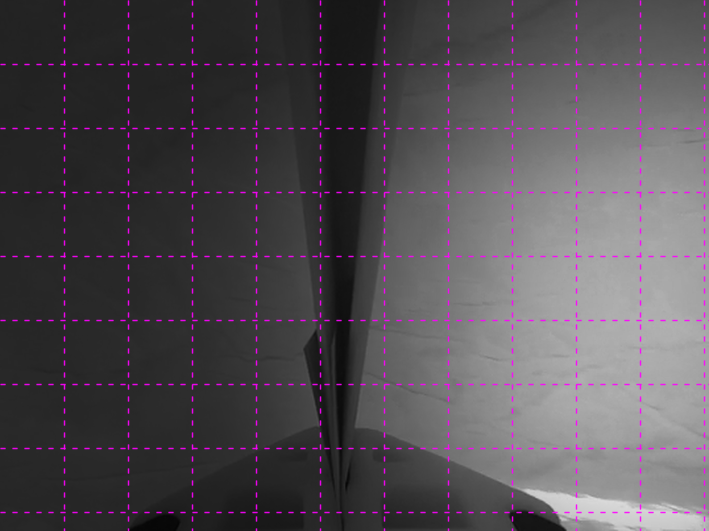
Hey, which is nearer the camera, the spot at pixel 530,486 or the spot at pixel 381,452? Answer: spot at pixel 381,452
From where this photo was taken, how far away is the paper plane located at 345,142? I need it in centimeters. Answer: 22.1
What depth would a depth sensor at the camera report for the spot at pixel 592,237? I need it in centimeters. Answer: 21.2
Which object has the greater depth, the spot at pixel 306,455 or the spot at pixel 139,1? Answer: spot at pixel 139,1
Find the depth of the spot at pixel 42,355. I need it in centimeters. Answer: 24.1
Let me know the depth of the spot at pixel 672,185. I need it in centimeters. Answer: 20.7
